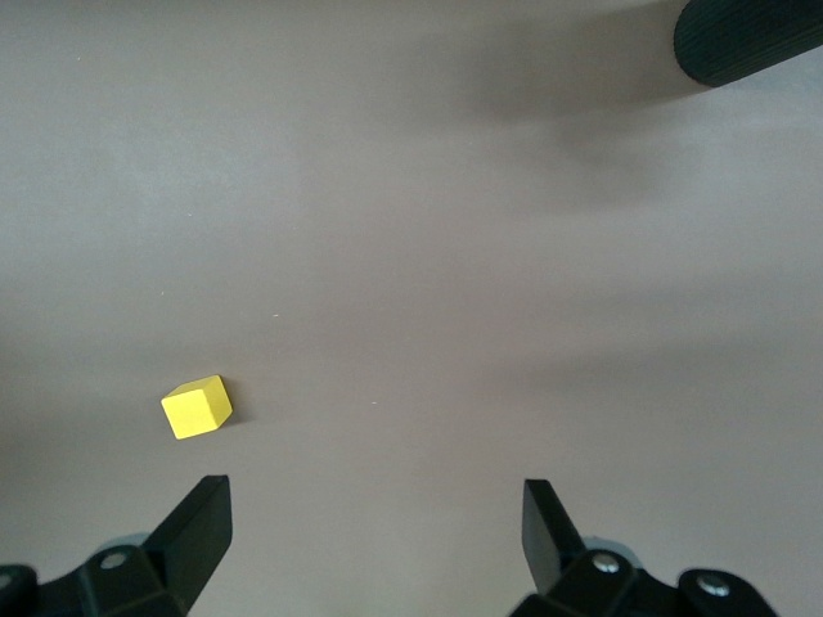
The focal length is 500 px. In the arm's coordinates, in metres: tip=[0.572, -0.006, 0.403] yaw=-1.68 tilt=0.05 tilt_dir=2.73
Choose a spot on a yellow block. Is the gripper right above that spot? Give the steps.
Yellow block: pixel (198, 405)
Spot straight below the gripper: (407, 304)
Gap right in the image ≈ -0.223 m
Gap up in the image ≈ -0.099 m
Image right, in the arm's axes = (cos(yaw), sin(yaw)) = (cos(-1.68), sin(-1.68)) = (-0.109, -0.994)
Image up, in the arm's axes = (-sin(yaw), cos(yaw)) = (0.994, -0.109)
Move = gap right × image right + gap up × image up = -0.223 × (-0.109, -0.994) + (-0.099) × (0.994, -0.109) = (-0.074, 0.232) m
New position = tip + move = (0.572, -0.006) + (-0.074, 0.232) = (0.498, 0.226) m
Length of the move = √((-0.074)² + 0.232²) = 0.244 m
Lined up (within 0.02 m)? 0.244 ≥ 0.02, so no
